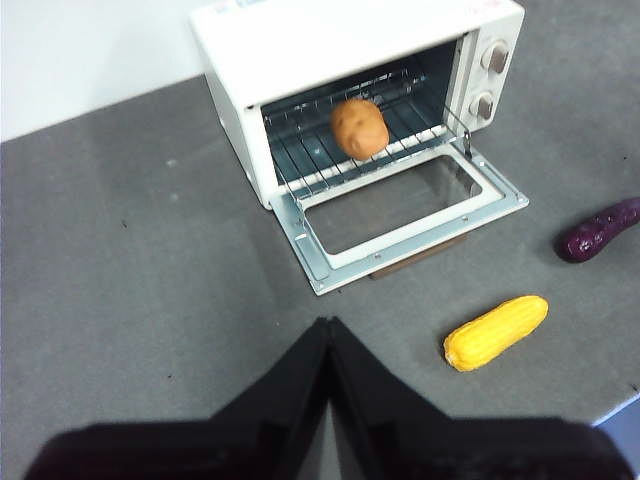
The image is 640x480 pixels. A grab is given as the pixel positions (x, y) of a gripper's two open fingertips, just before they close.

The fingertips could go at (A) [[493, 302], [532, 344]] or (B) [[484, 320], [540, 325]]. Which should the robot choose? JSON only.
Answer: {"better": "A", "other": "too_narrow"}

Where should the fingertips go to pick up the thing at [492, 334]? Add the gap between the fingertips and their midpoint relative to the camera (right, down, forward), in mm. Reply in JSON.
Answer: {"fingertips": [[476, 313], [515, 358]], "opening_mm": 61, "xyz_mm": [186, 104, 504]}

